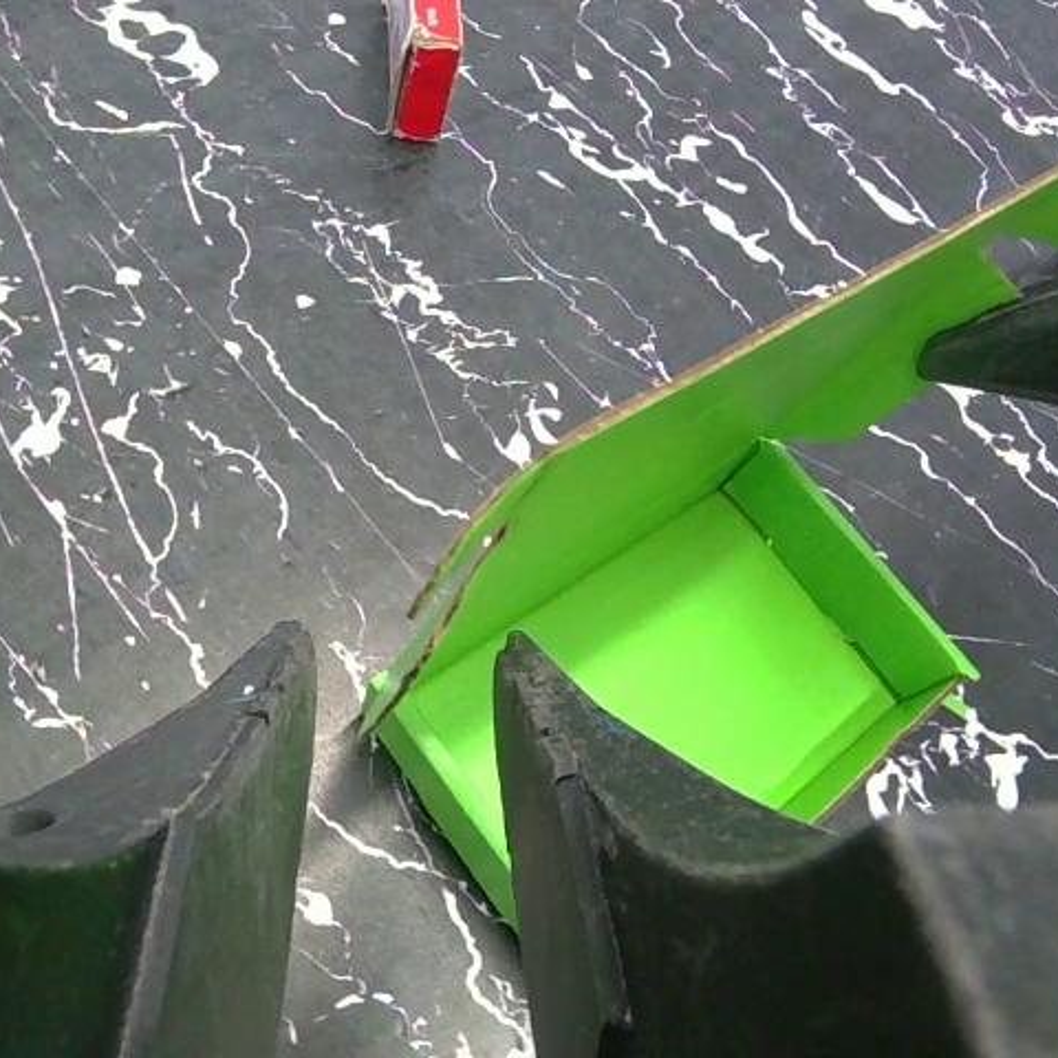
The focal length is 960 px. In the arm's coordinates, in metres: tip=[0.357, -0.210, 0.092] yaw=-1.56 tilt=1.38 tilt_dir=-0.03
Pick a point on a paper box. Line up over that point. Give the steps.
Paper box: at (657, 552)
Where the gripper would land: (331, 775)
Gap right in the image ≈ 0.085 m
Gap up in the image ≈ 0.064 m
Image right, in the arm's axes = (cos(yaw), sin(yaw)) = (cos(-1.56), sin(-1.56)) = (0.011, -1.000)
Image up, in the arm's axes = (-sin(yaw), cos(yaw)) = (1.000, 0.011)
Move = gap right · image right + gap up · image up = 0.085 · (0.011, -1.000) + 0.064 · (1.000, 0.011) = (0.065, -0.084) m
New position = tip + move = (0.357, -0.210) + (0.065, -0.084) = (0.422, -0.294) m
Length of the move = √(0.065² + (-0.084)²) = 0.106 m
Lined up to begin with (within 0.02 m)? 0.106 ≥ 0.02, so no
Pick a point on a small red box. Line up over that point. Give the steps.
Small red box: at (411, 98)
Where the gripper would land: (331, 775)
Gap right in the image ≈ 0.012 m
Gap up in the image ≈ 0.205 m
Image right, in the arm's axes = (cos(yaw), sin(yaw)) = (cos(-1.56), sin(-1.56)) = (0.011, -1.000)
Image up, in the arm's axes = (-sin(yaw), cos(yaw)) = (1.000, 0.011)
Move = gap right · image right + gap up · image up = 0.012 · (0.011, -1.000) + 0.205 · (1.000, 0.011) = (0.205, -0.010) m
New position = tip + move = (0.357, -0.210) + (0.205, -0.010) = (0.562, -0.220) m
Length of the move = √(0.205² + (-0.010)²) = 0.205 m
Lined up to begin with (within 0.02 m)? 0.205 ≥ 0.02, so no
